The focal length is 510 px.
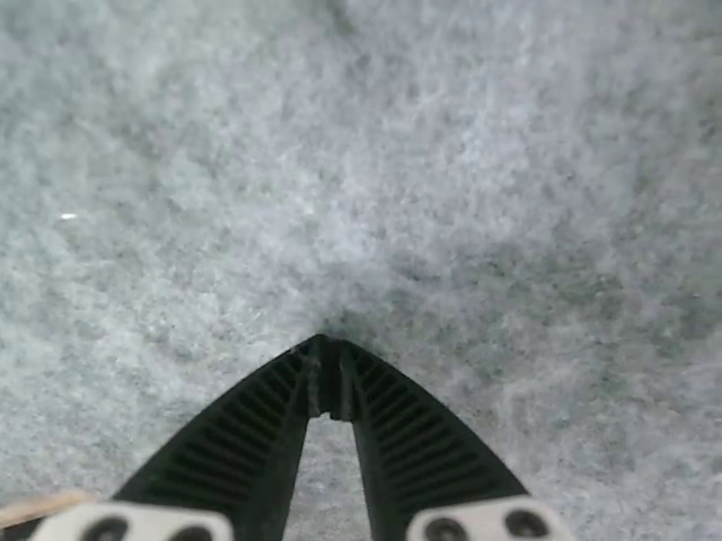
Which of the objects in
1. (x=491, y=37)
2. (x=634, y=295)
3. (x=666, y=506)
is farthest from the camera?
(x=666, y=506)

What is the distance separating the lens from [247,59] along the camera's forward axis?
0.10 meters

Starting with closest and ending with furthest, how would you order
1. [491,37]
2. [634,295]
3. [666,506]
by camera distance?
[491,37], [634,295], [666,506]

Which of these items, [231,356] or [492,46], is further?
[231,356]

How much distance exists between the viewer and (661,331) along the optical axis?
0.12 meters

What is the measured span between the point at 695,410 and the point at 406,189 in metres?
0.09

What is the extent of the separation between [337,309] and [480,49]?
6.2cm

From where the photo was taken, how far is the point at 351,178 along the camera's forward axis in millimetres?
107

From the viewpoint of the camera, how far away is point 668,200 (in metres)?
0.11

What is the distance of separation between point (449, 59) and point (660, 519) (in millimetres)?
137

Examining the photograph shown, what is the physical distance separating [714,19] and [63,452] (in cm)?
18.1

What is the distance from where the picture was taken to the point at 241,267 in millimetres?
116

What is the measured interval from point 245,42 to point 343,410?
77 millimetres

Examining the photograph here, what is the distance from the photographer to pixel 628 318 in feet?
0.39

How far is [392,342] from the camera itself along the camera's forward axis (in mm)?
122

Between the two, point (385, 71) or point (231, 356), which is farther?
point (231, 356)

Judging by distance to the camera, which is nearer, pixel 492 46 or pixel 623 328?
pixel 492 46

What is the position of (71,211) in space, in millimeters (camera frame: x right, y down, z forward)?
(-62, -12, 112)

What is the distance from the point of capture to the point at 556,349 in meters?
0.12

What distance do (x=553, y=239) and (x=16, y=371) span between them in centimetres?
13.4

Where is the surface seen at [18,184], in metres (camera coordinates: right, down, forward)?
(-0.072, -0.017, 0.110)

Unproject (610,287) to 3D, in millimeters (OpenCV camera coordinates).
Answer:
(57, 5, 115)

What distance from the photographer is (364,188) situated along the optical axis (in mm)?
107
